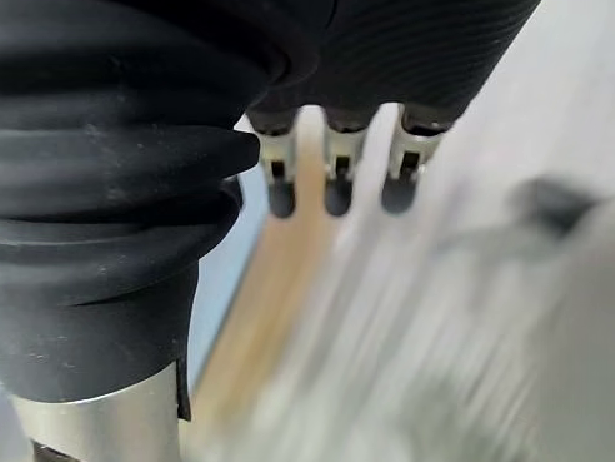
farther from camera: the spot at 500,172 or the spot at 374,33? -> the spot at 500,172
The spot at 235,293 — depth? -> 66.8 cm
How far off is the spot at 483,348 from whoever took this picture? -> 54.7 cm
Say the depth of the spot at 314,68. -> 7.4 cm
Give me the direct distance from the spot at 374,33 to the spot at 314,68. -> 1.2 cm
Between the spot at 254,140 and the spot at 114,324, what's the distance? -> 4.3 cm
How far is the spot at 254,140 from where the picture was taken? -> 7.3 cm
